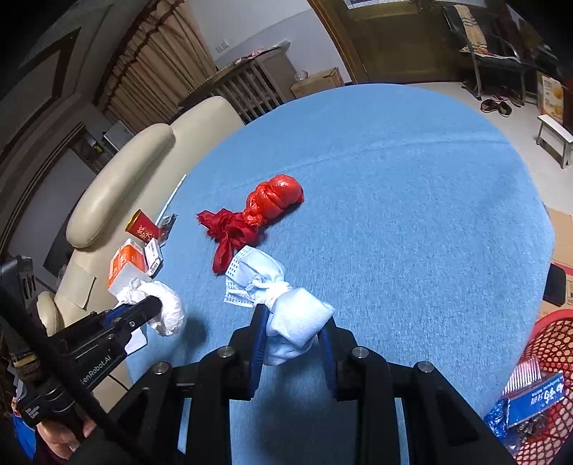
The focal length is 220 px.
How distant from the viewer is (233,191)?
15.98 inches

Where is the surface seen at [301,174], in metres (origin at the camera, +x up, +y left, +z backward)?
(0.122, -0.017, -0.328)

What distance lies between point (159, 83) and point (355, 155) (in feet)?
11.926

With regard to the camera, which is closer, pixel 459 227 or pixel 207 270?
pixel 459 227

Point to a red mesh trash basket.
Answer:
(552, 343)

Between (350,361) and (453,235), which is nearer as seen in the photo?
(350,361)

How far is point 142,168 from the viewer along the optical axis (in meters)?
0.554

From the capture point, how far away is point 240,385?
6.7 cm

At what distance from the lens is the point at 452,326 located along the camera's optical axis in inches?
5.03

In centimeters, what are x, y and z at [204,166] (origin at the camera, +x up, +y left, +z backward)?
(27.0, 27.1, -62.2)

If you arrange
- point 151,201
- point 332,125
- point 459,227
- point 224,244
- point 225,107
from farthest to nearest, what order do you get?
point 225,107 → point 151,201 → point 332,125 → point 224,244 → point 459,227

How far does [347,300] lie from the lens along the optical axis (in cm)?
18.6

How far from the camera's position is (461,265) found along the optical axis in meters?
0.146

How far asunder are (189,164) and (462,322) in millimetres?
864

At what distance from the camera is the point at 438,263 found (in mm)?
159

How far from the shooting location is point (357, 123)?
1.122 ft

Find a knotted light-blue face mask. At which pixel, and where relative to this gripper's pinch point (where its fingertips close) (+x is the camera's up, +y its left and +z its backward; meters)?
(287, 308), offset (0.009, 0.003, 0.022)

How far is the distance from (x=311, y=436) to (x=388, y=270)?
0.159m

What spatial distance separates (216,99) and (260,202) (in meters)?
0.886
